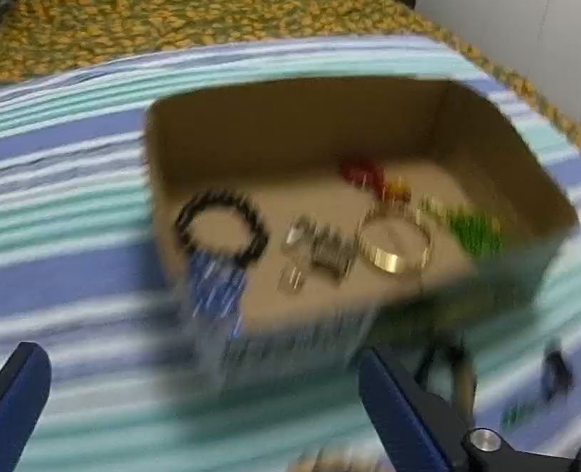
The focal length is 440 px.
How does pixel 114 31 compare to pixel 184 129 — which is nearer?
pixel 184 129

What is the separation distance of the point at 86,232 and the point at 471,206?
34.5 cm

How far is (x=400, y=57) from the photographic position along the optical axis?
2.080 feet

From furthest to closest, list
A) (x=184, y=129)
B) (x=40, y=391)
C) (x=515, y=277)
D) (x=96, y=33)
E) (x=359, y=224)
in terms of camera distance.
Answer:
1. (x=96, y=33)
2. (x=359, y=224)
3. (x=184, y=129)
4. (x=515, y=277)
5. (x=40, y=391)

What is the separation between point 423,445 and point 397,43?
719 millimetres

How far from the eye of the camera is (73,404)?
232 millimetres

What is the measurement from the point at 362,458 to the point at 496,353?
13.9 centimetres

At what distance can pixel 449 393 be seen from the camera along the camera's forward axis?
0.890 feet

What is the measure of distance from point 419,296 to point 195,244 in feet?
0.552

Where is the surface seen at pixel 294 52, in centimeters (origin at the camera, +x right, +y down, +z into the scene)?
(1.3, -25.5, 58.1)

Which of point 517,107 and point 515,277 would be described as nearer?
point 515,277

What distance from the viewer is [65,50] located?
122.0cm

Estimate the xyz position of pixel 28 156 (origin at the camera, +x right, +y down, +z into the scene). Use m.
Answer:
(-0.266, -0.084, 0.388)

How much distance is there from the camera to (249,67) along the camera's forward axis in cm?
53.9

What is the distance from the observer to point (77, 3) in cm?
143.3

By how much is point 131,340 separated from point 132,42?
51.05 inches

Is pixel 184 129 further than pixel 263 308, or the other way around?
pixel 184 129

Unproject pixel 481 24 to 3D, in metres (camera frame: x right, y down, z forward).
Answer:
(1.117, -1.138, 2.082)

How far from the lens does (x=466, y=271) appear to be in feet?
0.797

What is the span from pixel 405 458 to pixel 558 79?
2.259m

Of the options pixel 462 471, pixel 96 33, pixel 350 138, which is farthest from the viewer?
pixel 96 33

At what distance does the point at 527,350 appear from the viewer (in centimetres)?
30.2

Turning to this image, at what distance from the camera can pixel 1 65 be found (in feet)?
3.672
